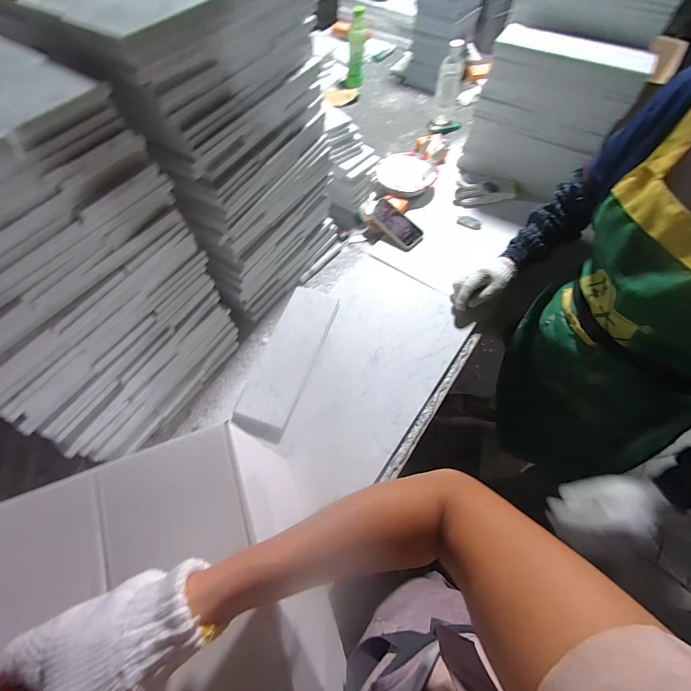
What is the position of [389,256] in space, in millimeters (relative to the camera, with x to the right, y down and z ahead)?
(110, -223, 819)

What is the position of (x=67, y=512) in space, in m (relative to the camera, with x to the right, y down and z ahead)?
(-0.263, 0.158, 0.310)

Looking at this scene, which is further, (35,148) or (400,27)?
(400,27)

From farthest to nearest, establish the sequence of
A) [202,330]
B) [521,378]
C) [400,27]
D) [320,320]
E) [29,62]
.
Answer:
[400,27] → [521,378] → [320,320] → [202,330] → [29,62]

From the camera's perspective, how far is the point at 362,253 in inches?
32.61

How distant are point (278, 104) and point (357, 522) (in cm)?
62.6

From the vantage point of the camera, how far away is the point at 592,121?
2.531 ft

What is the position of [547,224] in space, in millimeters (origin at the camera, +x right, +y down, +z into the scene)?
(424, -254, 688)

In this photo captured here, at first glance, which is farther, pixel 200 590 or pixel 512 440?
pixel 512 440

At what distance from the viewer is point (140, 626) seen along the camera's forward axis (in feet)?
0.63

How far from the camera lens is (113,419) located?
511mm

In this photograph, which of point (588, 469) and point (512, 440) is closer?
point (588, 469)

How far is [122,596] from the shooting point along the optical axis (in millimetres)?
212

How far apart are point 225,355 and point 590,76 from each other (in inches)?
39.68

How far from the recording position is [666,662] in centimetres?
13.2

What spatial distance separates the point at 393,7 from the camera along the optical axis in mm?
1442

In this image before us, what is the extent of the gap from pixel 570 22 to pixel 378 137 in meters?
0.55

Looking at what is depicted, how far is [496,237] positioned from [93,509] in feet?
2.92

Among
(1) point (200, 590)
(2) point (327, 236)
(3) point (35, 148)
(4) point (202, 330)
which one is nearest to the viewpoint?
(1) point (200, 590)

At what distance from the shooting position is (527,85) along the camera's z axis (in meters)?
0.80

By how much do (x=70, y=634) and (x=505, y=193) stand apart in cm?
113.0

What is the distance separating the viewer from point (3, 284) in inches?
13.45

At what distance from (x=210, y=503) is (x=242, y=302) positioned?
0.42m
